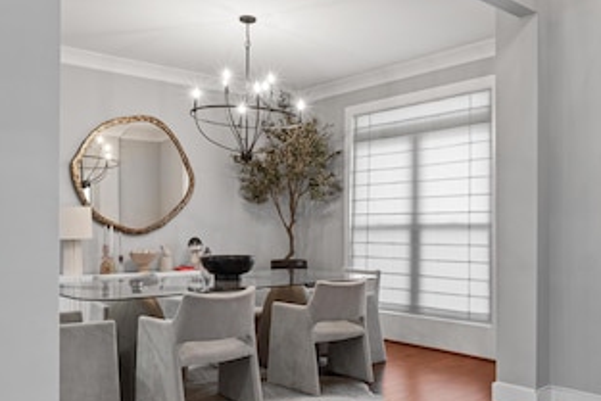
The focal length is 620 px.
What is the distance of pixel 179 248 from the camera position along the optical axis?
6.65 meters

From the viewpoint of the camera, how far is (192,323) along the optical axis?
361cm

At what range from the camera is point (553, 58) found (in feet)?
12.6

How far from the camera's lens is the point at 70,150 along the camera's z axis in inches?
239

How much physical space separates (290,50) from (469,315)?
2964 millimetres

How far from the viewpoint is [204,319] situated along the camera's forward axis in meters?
3.63

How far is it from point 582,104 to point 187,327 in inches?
107

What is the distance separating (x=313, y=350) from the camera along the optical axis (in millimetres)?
4252

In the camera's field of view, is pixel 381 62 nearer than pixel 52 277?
No

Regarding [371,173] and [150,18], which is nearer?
[150,18]

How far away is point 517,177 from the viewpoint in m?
3.87

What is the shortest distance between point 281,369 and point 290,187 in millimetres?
2947

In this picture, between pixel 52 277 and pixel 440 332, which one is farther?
pixel 440 332

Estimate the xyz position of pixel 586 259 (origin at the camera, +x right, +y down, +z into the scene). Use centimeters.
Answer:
(174, 36, 363)

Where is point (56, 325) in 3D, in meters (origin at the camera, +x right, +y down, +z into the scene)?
(-0.72, 0.37, 1.87)

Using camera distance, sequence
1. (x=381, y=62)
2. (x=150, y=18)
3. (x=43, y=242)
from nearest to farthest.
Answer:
(x=43, y=242) → (x=150, y=18) → (x=381, y=62)

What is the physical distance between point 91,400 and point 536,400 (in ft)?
8.76

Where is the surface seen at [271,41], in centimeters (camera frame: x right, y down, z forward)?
(-24, -140, 560)

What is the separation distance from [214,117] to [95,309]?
11.0 feet

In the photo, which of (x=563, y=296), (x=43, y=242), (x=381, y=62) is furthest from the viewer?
(x=381, y=62)

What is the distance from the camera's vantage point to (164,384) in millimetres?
3615

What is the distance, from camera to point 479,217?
5.57 meters

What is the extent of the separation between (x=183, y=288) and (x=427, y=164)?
288 centimetres
